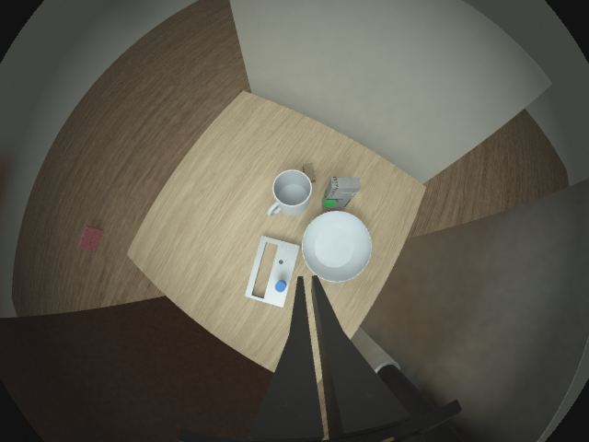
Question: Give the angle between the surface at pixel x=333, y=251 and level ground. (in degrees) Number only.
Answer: 0

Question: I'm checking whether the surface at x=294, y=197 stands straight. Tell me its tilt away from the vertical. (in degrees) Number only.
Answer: 90

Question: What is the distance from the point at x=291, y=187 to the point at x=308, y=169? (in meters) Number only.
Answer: 0.07

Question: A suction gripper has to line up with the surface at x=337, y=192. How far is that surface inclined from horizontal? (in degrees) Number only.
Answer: 90

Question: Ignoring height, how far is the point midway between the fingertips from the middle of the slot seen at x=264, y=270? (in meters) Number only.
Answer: 0.09

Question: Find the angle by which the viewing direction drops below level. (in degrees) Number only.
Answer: 79

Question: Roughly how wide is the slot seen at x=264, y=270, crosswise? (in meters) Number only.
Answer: 0.03

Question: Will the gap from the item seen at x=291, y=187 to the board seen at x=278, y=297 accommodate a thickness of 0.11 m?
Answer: No.

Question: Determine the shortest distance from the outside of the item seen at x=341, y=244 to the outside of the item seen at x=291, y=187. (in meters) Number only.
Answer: 0.04

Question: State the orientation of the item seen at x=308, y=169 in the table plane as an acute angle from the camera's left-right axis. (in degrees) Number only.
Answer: 80

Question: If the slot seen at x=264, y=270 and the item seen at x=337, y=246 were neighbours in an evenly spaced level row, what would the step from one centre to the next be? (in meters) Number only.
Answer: 0.19

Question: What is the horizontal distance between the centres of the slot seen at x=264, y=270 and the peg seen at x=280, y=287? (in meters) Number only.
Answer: 0.06

